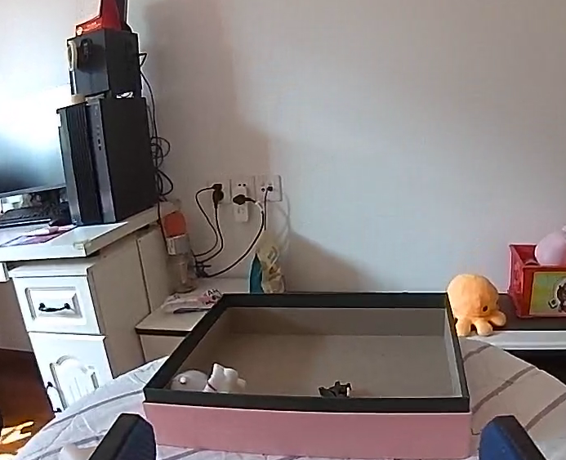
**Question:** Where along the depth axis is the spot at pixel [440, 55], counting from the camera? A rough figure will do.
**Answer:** roughly 142 cm

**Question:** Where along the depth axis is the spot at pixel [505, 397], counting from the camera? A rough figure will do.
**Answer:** roughly 43 cm

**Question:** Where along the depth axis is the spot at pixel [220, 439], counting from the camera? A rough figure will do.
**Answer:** roughly 41 cm

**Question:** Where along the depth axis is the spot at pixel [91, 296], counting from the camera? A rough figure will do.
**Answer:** roughly 125 cm

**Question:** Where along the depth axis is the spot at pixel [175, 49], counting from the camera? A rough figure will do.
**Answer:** roughly 162 cm

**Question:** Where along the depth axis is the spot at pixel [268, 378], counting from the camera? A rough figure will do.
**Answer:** roughly 52 cm

